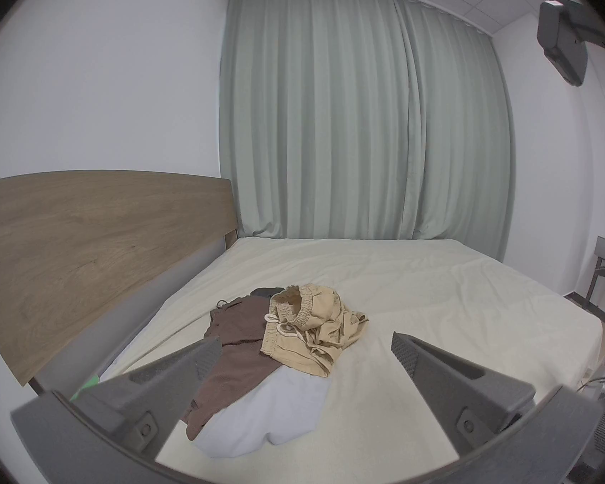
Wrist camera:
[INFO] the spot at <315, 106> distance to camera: 1181 millimetres
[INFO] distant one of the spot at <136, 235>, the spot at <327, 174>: The spot at <327, 174>
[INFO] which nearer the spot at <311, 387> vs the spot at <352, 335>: The spot at <311, 387>
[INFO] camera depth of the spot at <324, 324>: 421 millimetres
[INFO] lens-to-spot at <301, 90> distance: 1175 millimetres
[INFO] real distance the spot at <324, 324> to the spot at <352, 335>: 91 millimetres
